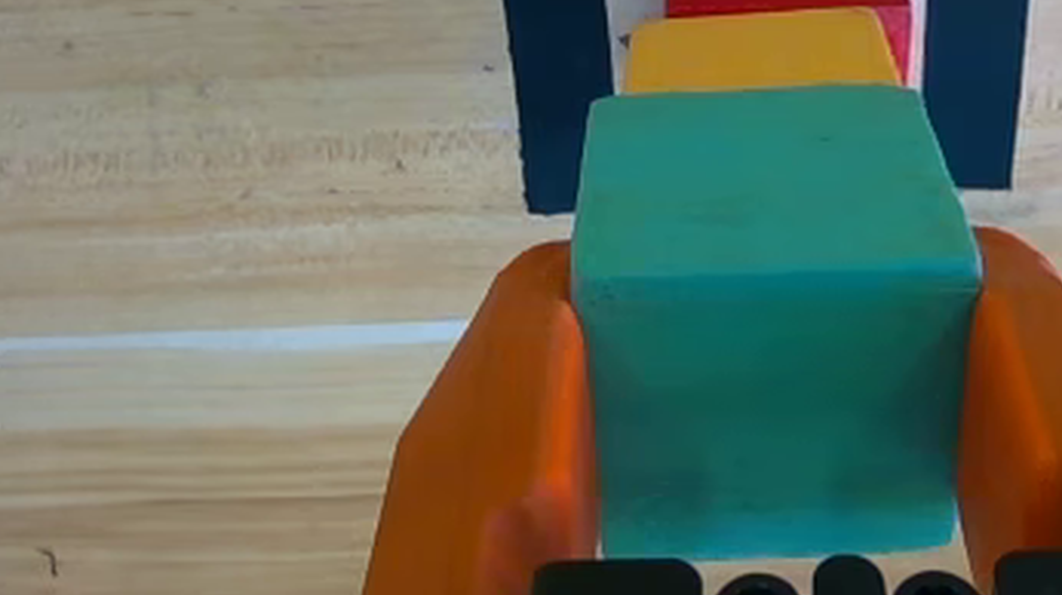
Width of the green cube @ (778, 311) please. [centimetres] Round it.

4 cm

